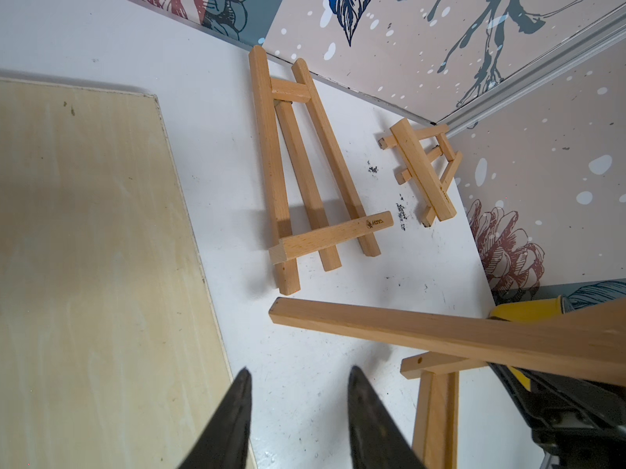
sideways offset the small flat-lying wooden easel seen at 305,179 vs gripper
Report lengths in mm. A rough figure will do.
right: 8mm
